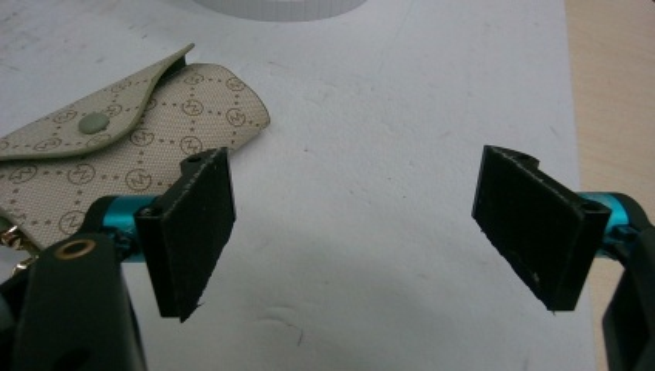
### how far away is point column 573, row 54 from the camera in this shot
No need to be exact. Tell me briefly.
It's roughly 0.28 m from the lens.

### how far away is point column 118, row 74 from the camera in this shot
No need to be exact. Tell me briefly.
It's roughly 0.19 m from the lens.

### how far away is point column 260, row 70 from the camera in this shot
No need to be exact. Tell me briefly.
It's roughly 0.20 m from the lens.

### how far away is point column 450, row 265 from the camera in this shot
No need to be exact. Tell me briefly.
It's roughly 0.14 m from the lens.

